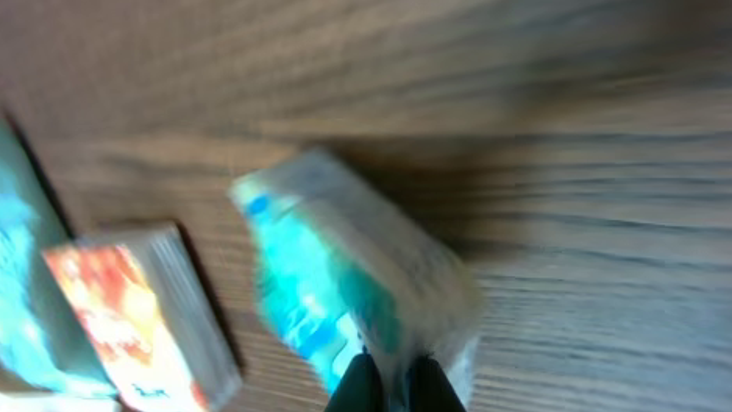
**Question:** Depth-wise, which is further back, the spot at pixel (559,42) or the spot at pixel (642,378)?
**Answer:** The spot at pixel (642,378).

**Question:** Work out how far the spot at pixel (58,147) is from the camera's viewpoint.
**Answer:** Roughly 21.4 centimetres.

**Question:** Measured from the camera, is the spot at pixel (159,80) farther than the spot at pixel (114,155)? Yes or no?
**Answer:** No.

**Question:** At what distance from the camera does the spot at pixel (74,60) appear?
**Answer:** Roughly 18.8 centimetres.

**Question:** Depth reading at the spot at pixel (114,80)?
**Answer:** Roughly 18.2 centimetres.

